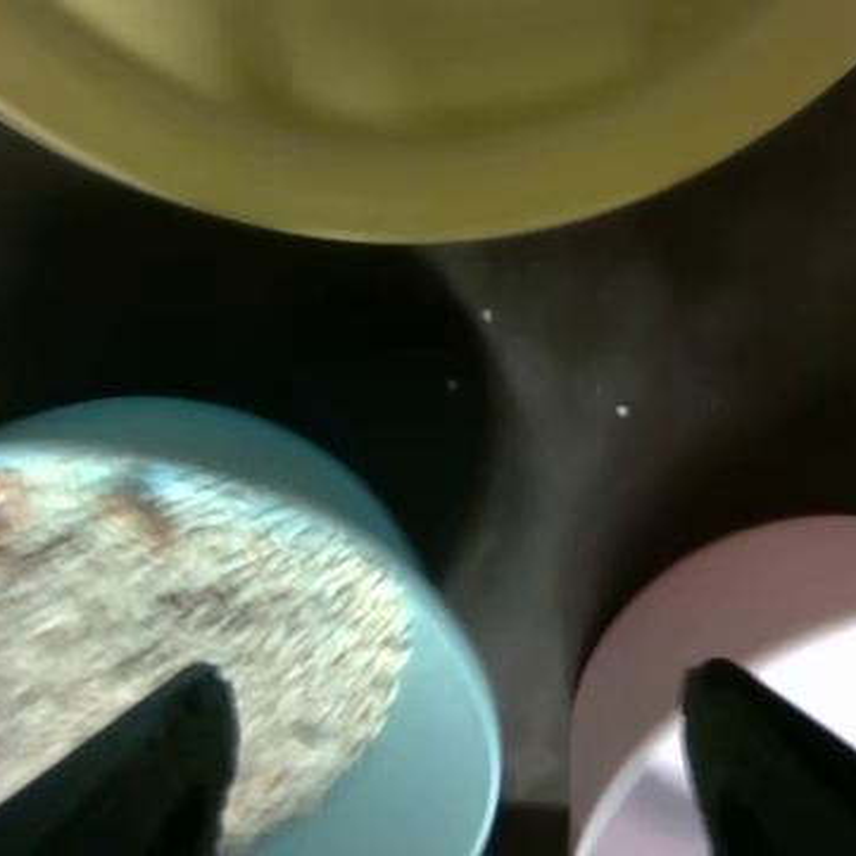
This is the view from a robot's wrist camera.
I want to know how far the yellow plate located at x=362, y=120 is from the camera. Use inches. A rough figure will do. Just the number.
5
Is the yellow plate to your left, gripper-wise? Reply YES or NO.
YES
Gripper vs the yellow plate in the camera picture: move up or move down to point straight at it?
up
